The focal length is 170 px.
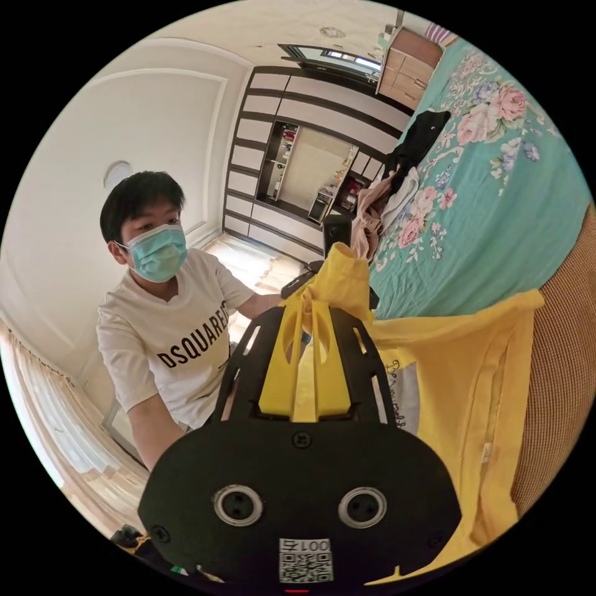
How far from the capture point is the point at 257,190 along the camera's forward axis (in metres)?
3.704

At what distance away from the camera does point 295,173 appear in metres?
3.551

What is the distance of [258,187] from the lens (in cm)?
365.7

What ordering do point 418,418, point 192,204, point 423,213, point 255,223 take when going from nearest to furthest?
point 418,418 < point 423,213 < point 192,204 < point 255,223

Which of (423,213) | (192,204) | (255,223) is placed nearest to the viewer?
(423,213)

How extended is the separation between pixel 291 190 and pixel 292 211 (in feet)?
2.025

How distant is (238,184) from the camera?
3756 mm

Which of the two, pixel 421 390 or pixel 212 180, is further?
pixel 212 180

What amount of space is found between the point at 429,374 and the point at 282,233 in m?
4.781

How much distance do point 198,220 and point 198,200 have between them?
0.551m

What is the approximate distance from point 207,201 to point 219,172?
30.64 inches

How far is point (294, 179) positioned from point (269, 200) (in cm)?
84.7

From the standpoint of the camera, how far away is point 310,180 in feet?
11.808

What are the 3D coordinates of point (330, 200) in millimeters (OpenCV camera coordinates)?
(752, -2339, 3482)

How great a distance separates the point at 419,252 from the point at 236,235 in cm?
539.5

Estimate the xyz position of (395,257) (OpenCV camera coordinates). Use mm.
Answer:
(317, -150, 497)

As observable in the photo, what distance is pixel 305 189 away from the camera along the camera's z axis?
3.789 meters

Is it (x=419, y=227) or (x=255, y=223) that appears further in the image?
(x=255, y=223)

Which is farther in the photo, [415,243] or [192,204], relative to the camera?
[192,204]

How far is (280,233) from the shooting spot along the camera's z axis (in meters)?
4.499

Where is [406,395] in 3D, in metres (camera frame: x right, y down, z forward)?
(0.173, 0.144, 0.220)

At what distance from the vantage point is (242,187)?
3783mm

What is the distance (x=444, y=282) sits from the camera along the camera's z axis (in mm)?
273
